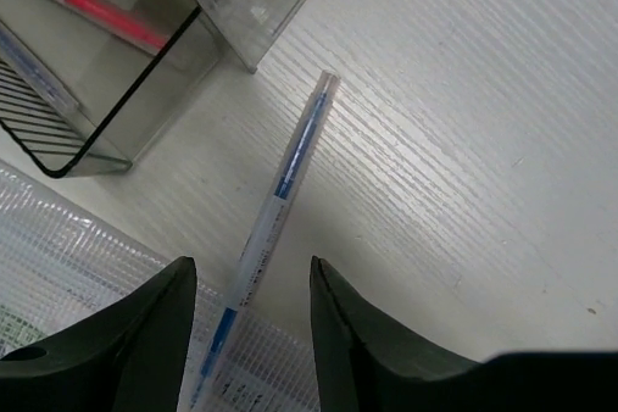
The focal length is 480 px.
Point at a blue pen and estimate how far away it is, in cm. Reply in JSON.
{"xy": [269, 221], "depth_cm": 19.5}
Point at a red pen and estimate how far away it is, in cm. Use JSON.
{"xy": [118, 21], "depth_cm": 19.9}
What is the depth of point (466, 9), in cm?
18.3
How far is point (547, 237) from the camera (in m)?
0.185
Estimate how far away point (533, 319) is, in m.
0.187
